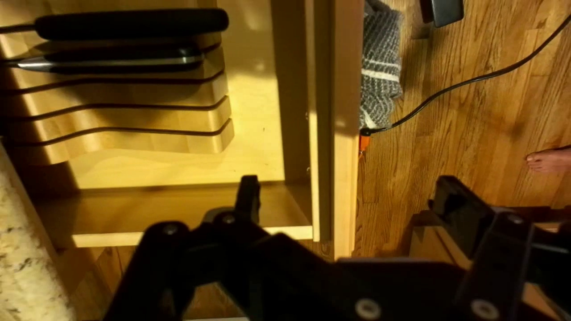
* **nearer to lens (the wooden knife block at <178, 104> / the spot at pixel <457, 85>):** the wooden knife block at <178, 104>
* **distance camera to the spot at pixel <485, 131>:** 44.9 inches
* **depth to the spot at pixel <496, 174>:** 47.9 inches
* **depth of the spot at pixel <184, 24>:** 8.4 inches
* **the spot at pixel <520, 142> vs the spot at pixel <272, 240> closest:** the spot at pixel <272, 240>
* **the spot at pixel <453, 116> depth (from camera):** 44.0 inches
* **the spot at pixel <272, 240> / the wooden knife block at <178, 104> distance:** 7.9 inches
